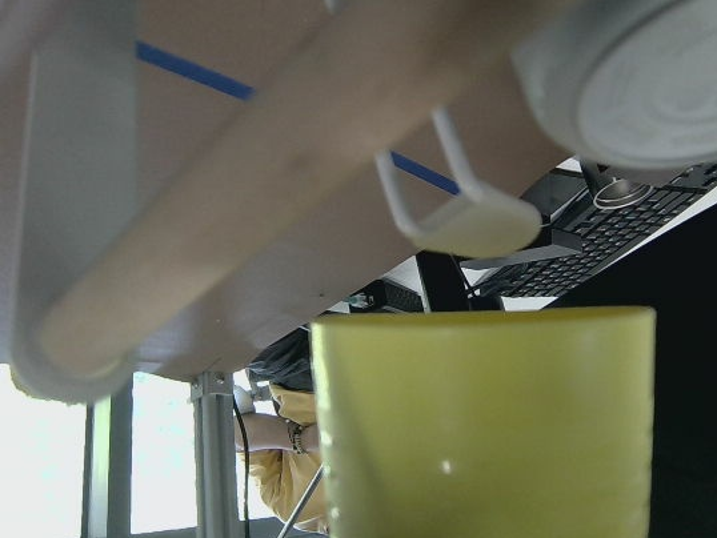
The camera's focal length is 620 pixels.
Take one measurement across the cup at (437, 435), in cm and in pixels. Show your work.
Real size: about 6.4 cm
Edge pixels: (321, 435), (651, 435)
Size in the image = 651 - 321 = 330 px
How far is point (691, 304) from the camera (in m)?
0.445
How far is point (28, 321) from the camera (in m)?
0.098
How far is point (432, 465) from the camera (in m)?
0.104
